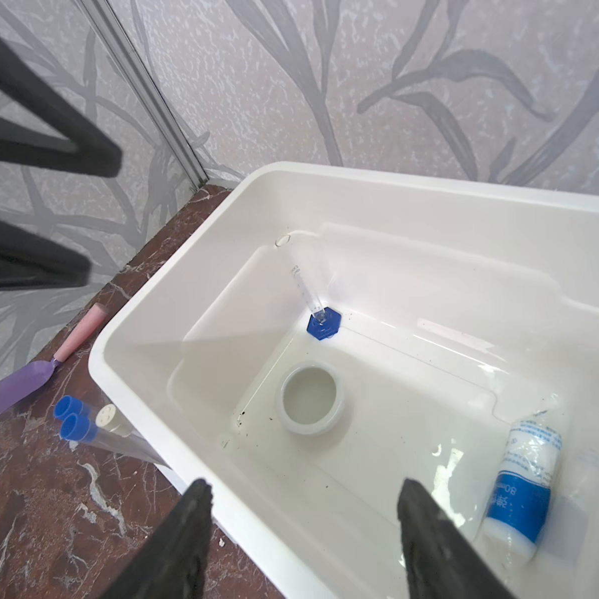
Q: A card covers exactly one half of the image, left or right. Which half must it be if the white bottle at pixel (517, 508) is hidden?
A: right
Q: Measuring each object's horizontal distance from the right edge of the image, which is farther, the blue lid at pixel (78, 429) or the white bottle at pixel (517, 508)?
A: the blue lid
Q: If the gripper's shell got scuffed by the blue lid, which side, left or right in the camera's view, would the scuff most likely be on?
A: left
